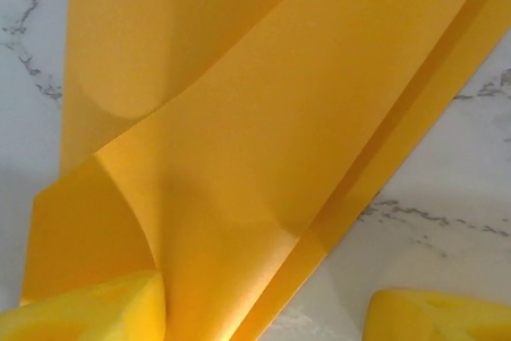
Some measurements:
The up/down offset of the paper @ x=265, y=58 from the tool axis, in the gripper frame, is 0.05 m up.
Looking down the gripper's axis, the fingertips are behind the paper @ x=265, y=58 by 0.01 m.
